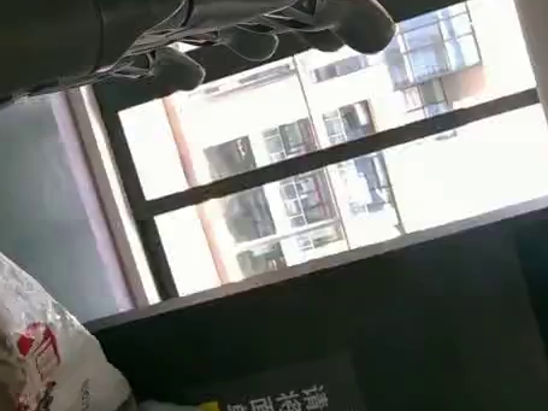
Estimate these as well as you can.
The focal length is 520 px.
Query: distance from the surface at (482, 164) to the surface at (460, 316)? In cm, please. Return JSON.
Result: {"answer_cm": 220.1}
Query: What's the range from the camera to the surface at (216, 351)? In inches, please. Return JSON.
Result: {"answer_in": 11.7}
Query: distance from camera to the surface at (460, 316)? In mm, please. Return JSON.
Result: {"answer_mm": 278}
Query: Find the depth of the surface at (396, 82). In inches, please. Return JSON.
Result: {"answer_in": 92.6}
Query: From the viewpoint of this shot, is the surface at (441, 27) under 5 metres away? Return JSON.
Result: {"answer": true}
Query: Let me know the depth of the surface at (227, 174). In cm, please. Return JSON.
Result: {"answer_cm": 244.1}
